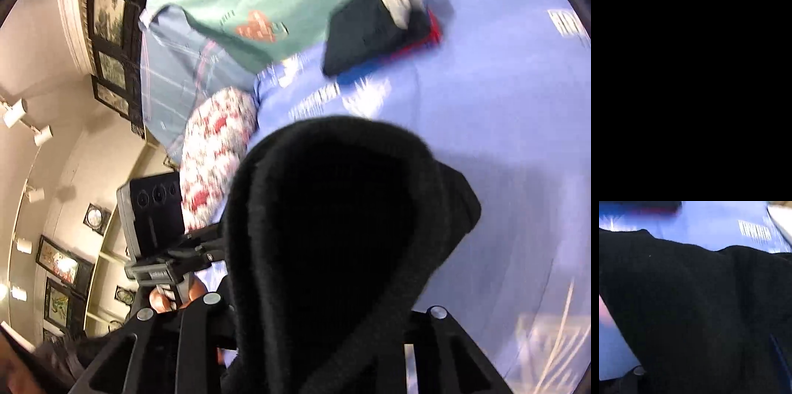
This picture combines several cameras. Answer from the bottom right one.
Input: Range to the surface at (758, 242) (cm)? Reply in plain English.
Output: The estimated depth of the surface at (758, 242) from the camera is 53.6 cm.
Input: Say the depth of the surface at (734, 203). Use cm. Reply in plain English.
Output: The z-distance from the camera to the surface at (734, 203) is 55.6 cm.
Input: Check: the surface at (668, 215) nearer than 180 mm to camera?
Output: No
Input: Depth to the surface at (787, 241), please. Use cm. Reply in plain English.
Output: The range from the camera to the surface at (787, 241) is 66.3 cm.
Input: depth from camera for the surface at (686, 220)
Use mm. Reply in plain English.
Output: The distance from the camera to the surface at (686, 220) is 406 mm.
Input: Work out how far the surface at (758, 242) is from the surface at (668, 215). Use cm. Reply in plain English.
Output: Going straight from the surface at (758, 242) to the surface at (668, 215) covers 30.5 cm.
